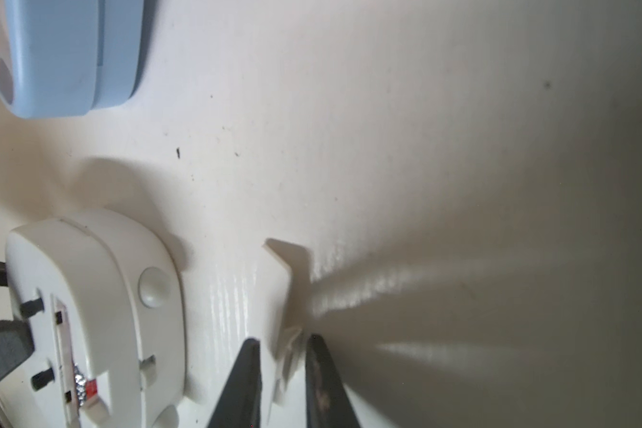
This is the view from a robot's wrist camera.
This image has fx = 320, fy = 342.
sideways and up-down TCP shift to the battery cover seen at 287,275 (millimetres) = right 3, up 20
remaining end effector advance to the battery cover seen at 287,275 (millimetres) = 10
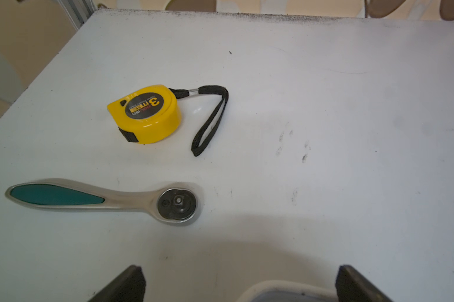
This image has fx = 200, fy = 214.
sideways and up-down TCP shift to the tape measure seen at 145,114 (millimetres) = left 84, up 47
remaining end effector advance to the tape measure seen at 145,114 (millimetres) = 112
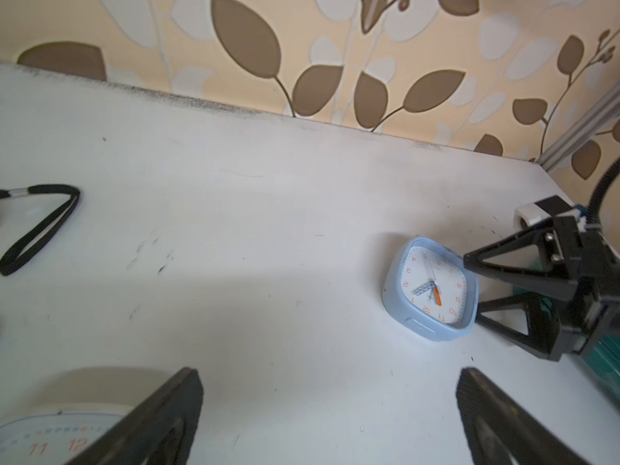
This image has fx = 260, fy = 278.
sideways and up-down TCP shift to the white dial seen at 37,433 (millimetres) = left 157, down 65
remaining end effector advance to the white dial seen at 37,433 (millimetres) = 17
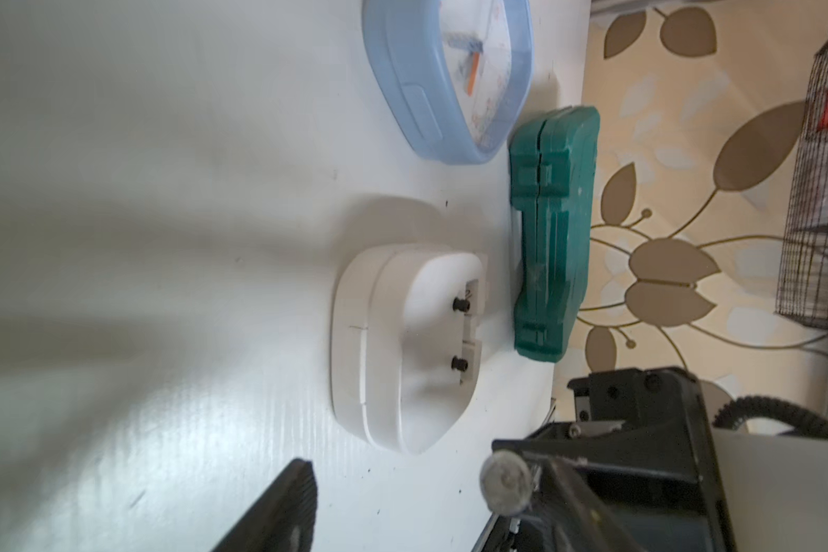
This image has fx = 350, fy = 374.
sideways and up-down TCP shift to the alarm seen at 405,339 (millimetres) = left 9, up 5
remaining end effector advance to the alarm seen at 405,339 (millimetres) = 52
